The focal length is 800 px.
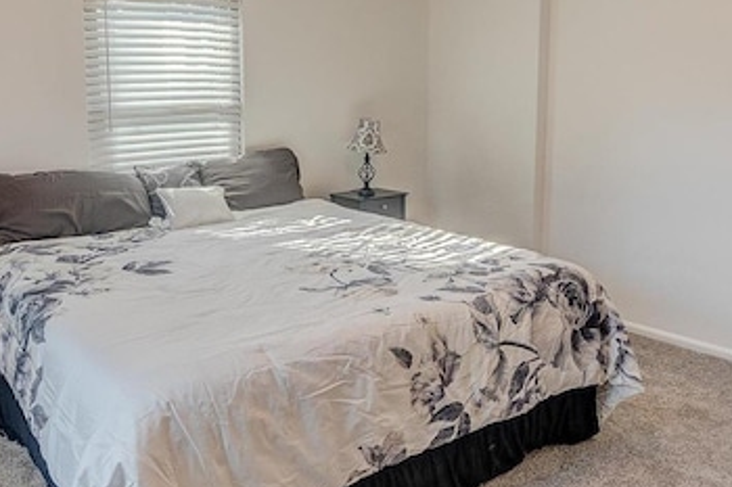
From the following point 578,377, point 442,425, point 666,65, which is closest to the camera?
point 442,425

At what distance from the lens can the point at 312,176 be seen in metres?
4.75

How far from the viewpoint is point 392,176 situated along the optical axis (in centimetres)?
520

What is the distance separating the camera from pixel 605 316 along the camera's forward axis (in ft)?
9.83

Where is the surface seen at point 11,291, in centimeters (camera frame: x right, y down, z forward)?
(-124, 17, 276)

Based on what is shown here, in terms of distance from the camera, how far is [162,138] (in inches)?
160

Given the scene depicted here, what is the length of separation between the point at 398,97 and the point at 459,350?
9.55ft

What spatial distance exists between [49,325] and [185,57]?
6.79ft

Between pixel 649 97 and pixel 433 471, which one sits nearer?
pixel 433 471

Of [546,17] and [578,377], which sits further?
[546,17]

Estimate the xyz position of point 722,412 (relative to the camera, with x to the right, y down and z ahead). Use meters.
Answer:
(1.47, 0.70, 3.33)

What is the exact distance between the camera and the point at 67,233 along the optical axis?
3438mm

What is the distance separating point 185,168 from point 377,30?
1.62 m

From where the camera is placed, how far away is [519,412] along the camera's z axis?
2.70m

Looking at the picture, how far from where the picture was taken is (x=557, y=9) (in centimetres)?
457

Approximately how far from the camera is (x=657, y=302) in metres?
4.32

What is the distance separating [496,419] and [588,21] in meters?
2.63

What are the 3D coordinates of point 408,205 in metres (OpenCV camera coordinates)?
(0.28, -0.24, 5.33)

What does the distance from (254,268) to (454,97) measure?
103 inches

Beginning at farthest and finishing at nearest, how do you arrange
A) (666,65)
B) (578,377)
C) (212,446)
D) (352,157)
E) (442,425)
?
(352,157) → (666,65) → (578,377) → (442,425) → (212,446)

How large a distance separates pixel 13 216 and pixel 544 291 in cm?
219

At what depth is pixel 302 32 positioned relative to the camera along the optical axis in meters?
4.54
